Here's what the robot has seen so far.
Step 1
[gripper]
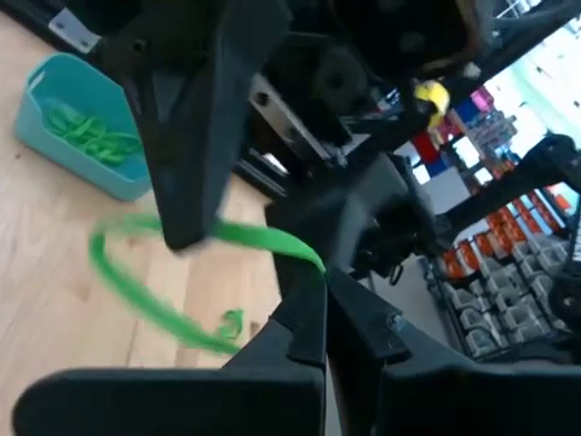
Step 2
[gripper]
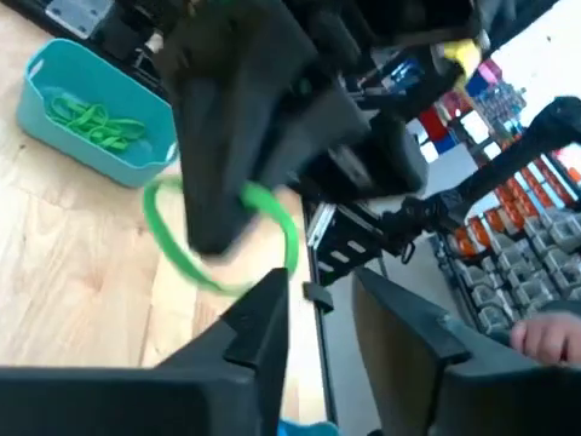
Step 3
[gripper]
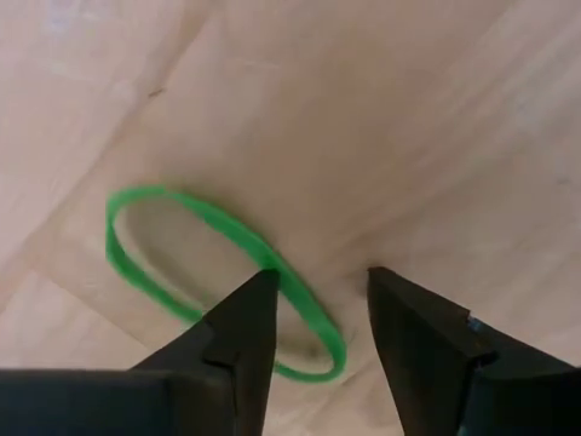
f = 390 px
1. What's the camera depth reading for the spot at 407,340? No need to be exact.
About 8 cm
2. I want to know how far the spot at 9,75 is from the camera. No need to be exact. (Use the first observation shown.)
About 40 cm
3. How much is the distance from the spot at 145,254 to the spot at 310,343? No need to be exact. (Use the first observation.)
About 38 cm
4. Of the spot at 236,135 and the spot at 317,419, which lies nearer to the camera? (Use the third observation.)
The spot at 236,135
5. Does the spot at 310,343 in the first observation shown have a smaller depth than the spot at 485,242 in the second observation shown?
Yes
